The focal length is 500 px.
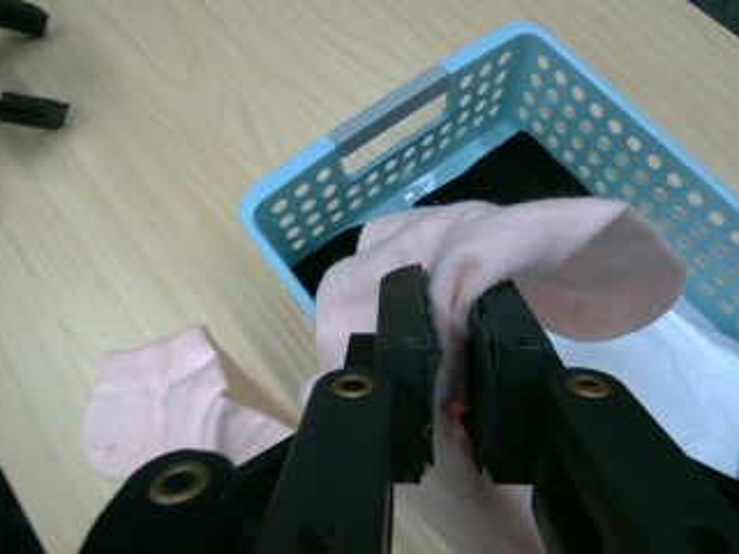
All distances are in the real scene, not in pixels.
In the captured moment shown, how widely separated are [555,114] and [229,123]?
0.234 meters

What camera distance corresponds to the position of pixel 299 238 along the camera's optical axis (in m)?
0.313

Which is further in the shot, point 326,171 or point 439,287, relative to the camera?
point 326,171

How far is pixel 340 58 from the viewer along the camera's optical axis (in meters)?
0.398

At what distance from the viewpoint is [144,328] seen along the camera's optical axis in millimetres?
331

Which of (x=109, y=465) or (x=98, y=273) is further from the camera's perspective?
(x=98, y=273)

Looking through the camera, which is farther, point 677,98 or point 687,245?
point 677,98

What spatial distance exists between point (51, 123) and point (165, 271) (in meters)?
0.145

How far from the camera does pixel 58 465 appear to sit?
306 mm

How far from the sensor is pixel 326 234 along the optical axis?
0.332m

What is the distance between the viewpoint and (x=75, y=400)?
31.8 centimetres

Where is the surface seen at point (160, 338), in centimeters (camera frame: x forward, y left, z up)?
(32.8, 13.3, -3.9)

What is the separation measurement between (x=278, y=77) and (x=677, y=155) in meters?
0.287

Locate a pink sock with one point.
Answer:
(555, 248)

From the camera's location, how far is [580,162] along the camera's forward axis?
32.4 cm

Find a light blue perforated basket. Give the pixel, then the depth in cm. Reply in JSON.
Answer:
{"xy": [615, 114], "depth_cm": 27.7}

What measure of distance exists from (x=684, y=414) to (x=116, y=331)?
13.63 inches

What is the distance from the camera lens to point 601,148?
0.988 feet

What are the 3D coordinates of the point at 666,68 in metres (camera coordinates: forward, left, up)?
(0.379, -0.234, 0.165)
